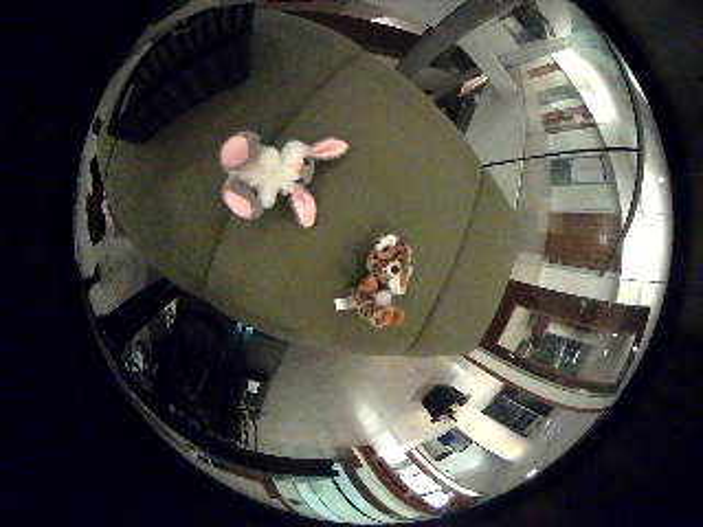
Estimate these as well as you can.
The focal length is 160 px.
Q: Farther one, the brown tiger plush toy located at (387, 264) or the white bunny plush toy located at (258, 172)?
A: Farther: the brown tiger plush toy
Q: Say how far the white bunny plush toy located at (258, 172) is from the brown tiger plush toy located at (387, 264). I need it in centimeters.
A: I get 25.2cm.
